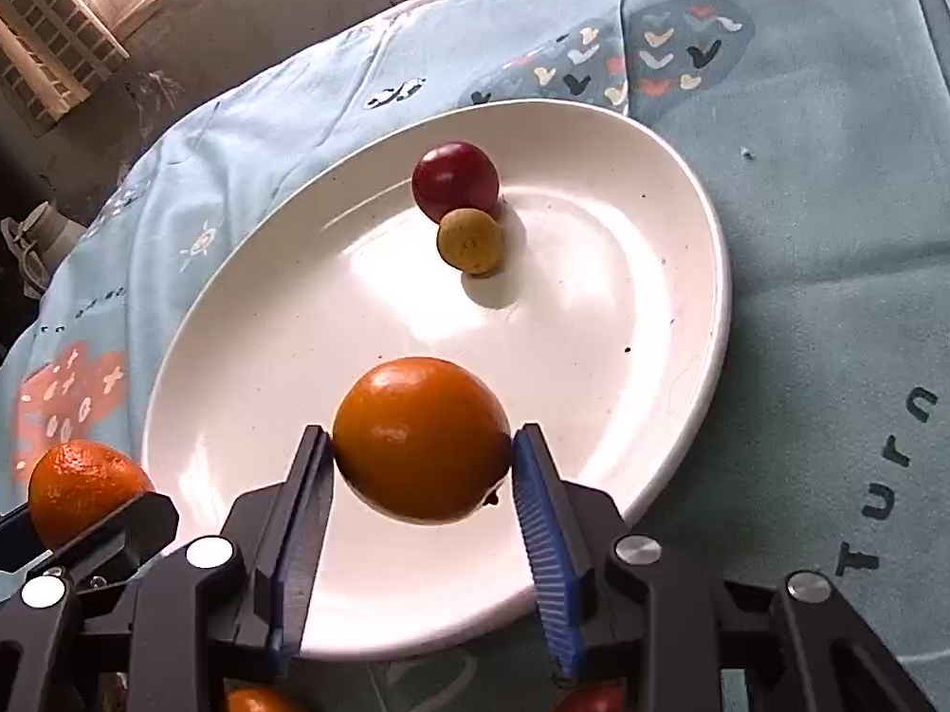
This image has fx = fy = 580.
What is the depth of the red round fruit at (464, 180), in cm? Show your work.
Physical size ~ 3.9 cm
Edges: (411, 185), (498, 177)
Size in the image = sqrt((498 - 411)**2 + (185 - 177)**2) = 87 px
Depth = focal length * physical size / size in the image = 580 * 3.9 / 87 = 26.0 cm
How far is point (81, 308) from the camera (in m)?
0.474
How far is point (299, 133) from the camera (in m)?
0.467
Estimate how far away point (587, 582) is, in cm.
7.1
